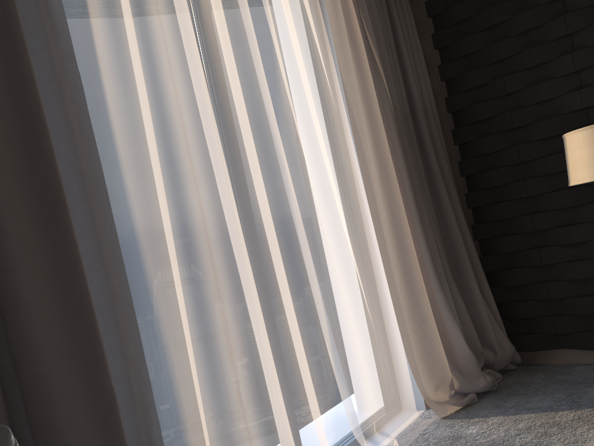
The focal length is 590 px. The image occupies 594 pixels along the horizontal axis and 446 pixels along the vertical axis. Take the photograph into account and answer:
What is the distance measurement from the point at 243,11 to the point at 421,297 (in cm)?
157

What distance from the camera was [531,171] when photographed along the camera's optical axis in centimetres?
321

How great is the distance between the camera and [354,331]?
261cm

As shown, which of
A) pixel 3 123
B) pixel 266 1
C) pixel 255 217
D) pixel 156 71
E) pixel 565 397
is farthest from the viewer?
pixel 565 397

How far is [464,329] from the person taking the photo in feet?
10.3

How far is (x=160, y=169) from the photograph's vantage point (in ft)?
6.04

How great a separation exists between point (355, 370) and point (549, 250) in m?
1.42

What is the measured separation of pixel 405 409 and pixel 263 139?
1501mm

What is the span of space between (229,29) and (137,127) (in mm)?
714

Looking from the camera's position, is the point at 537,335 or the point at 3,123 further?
the point at 537,335

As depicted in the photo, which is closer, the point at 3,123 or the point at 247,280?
the point at 3,123

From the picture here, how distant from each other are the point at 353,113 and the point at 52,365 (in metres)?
1.91

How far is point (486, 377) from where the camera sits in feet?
9.87

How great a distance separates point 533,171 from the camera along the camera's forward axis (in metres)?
3.20

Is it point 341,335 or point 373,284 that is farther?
point 373,284

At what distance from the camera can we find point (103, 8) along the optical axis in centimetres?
185

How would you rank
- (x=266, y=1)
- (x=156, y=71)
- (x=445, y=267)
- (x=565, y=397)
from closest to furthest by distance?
(x=156, y=71), (x=266, y=1), (x=565, y=397), (x=445, y=267)

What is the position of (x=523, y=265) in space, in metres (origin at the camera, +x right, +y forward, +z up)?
(1.32, 3.30, -0.25)

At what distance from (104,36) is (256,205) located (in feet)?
2.38

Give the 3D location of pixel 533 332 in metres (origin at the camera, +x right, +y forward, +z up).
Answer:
(1.39, 3.32, -0.64)

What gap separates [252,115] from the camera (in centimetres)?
232

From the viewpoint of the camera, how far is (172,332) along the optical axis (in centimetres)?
178

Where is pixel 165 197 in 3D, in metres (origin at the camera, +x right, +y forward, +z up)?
(-0.40, 1.84, 0.08)
